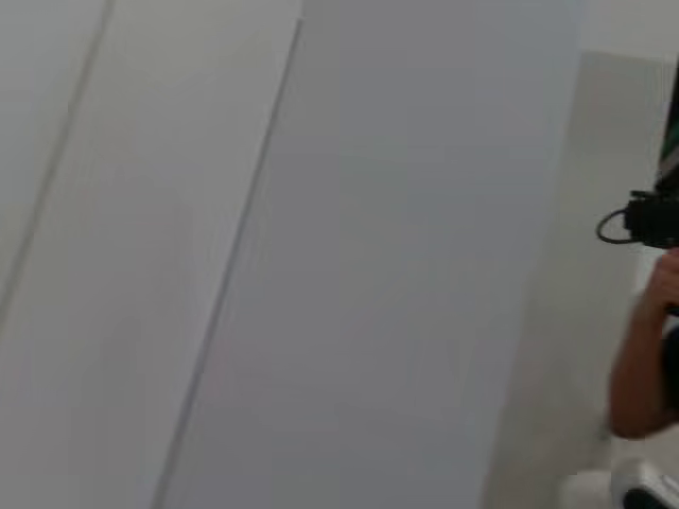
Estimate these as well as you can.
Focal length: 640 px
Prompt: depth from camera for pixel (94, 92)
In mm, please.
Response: Around 488 mm.

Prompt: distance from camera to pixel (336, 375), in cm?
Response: Roughly 79.7 cm from the viewpoint.

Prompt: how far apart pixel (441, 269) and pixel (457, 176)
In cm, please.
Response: Just about 12.3 cm.

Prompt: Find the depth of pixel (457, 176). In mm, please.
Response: About 826 mm.

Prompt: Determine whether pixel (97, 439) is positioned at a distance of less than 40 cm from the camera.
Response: no

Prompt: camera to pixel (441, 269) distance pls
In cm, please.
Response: I'd estimate 80.6 cm.

